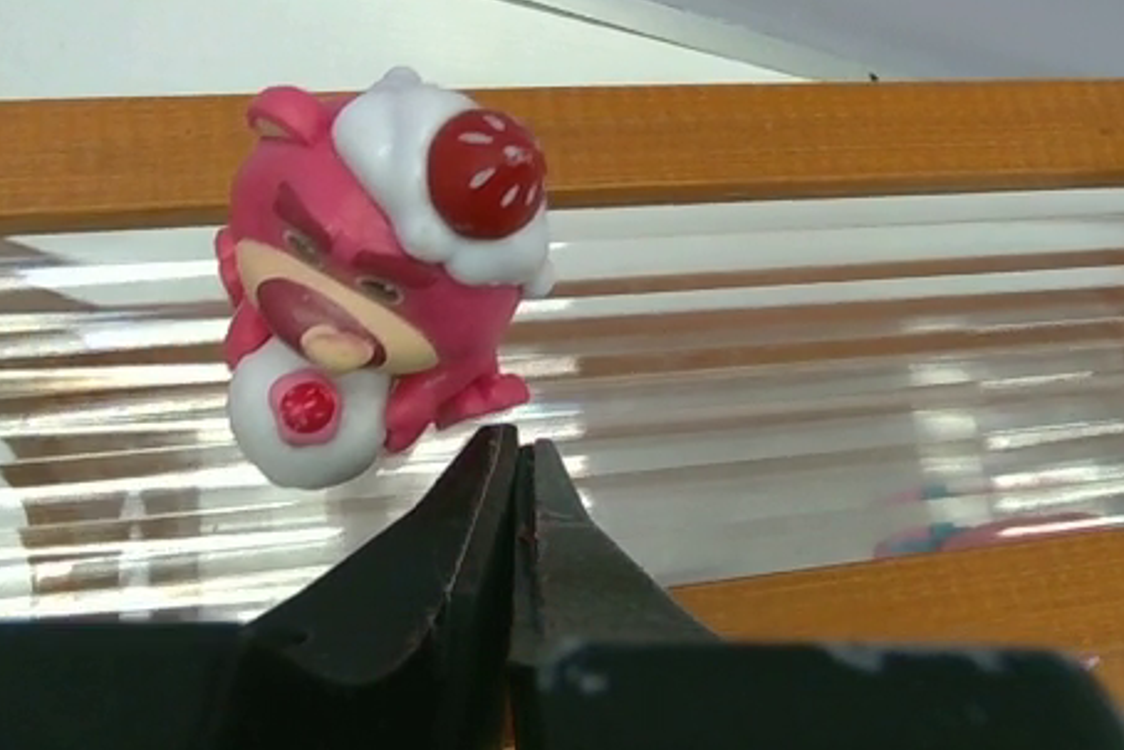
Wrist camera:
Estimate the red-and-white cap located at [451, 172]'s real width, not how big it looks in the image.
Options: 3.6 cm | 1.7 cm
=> 1.7 cm
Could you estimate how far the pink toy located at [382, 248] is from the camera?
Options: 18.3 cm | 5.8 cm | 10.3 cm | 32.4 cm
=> 10.3 cm
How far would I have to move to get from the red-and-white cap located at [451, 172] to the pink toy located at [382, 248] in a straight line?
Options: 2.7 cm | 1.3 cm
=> 1.3 cm
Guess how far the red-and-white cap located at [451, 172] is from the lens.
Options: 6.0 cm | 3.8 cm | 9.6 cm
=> 9.6 cm
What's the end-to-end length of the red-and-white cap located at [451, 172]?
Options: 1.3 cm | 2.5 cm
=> 2.5 cm
